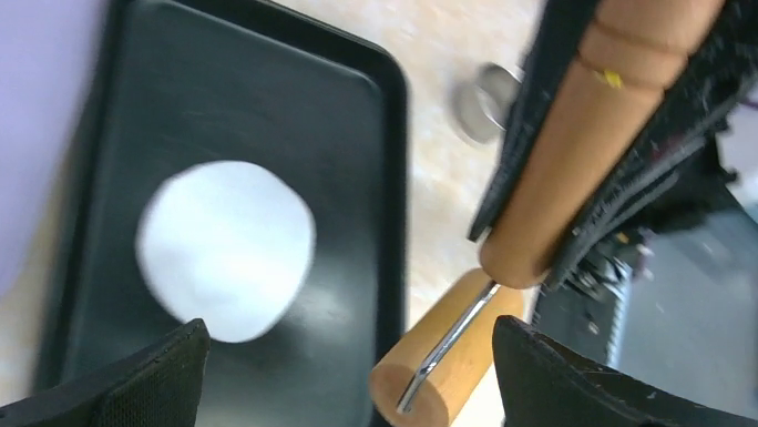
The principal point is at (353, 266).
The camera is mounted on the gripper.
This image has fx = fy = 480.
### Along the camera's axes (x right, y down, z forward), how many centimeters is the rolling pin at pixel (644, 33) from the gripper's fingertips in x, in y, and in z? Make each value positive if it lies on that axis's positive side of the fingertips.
(8.3, -8.6, -1.3)

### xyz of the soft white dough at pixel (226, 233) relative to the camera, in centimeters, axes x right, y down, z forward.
(-8.8, -2.3, 33.0)

